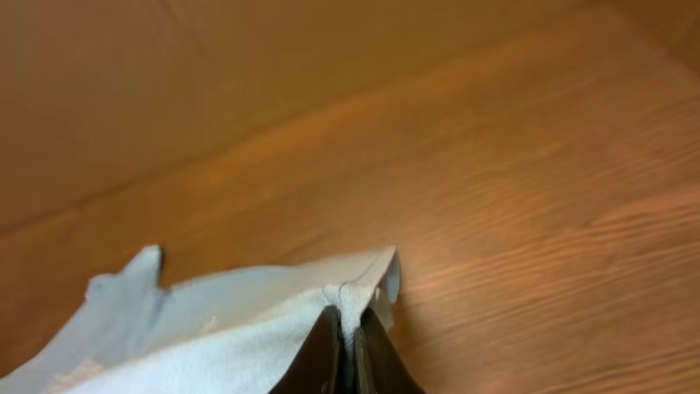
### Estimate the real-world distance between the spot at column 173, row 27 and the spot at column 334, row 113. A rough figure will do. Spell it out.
Two hundred ninety-three millimetres.

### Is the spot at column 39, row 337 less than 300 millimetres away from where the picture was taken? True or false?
False.

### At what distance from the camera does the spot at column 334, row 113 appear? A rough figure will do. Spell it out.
Six hundred sixty-nine millimetres.

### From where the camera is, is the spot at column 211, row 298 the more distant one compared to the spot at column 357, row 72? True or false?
False.

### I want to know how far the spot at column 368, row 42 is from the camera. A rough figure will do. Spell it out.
Five hundred eighty-eight millimetres.

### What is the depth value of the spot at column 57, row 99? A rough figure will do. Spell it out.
Five hundred twenty-seven millimetres.

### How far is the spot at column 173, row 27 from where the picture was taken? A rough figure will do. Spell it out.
Four hundred eighty-four millimetres.

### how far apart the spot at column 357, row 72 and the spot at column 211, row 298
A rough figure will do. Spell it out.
Four hundred fifty-two millimetres.

